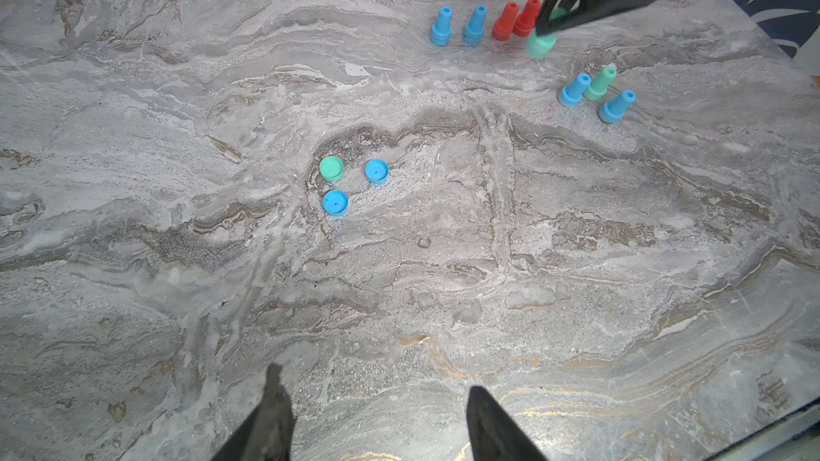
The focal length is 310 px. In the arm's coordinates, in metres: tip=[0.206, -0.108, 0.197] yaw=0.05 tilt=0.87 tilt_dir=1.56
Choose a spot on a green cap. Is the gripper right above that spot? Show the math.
Green cap: at (332, 168)
Going straight down, the gripper lands at: (364, 383)
Gap right in the image ≈ -0.039 m
Gap up in the image ≈ 0.204 m
Image right, in the arm's axes = (cos(yaw), sin(yaw)) = (cos(0.05), sin(0.05)) = (0.999, 0.050)
Image up, in the arm's axes = (-sin(yaw), cos(yaw)) = (-0.050, 0.999)
Move = gap right × image right + gap up × image up = -0.039 × (0.999, 0.050) + 0.204 × (-0.050, 0.999) = (-0.049, 0.202) m
Goal = tip + move = (0.206, -0.108) + (-0.049, 0.202) = (0.157, 0.094) m
Length of the move = √((-0.049)² + 0.202²) = 0.208 m
Lined up (within 0.02 m)? 0.208 ≥ 0.02, so no
